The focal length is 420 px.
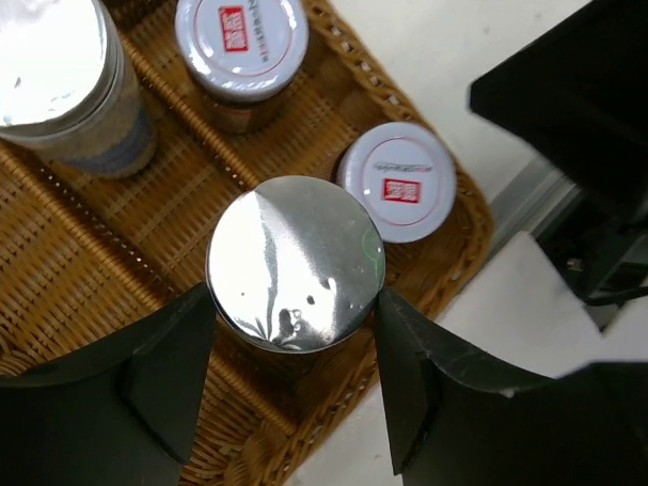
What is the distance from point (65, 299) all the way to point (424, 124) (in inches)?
9.95

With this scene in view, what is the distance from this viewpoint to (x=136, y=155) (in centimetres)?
22.5

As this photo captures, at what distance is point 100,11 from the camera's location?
0.421 ft

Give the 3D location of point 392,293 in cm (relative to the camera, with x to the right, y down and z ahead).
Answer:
(2.1, 1.6, 13.3)

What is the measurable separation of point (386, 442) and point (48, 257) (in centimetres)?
27.6

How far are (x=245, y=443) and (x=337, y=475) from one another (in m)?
0.080

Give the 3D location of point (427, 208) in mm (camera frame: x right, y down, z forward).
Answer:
(53, -18, 218)

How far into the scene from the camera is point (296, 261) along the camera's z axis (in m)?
0.133

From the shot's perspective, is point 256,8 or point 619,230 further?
point 619,230

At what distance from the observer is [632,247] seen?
38.4cm

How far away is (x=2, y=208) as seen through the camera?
0.250 m

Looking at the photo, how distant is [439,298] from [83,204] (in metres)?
0.233

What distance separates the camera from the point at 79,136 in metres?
0.146

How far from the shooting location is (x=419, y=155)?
0.709 feet

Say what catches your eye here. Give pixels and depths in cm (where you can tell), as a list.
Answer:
- silver-topped shaker [296,254]: 13.3 cm
- wicker tray [104,233]

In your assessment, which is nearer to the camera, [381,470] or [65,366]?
[65,366]

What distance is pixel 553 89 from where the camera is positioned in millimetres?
136
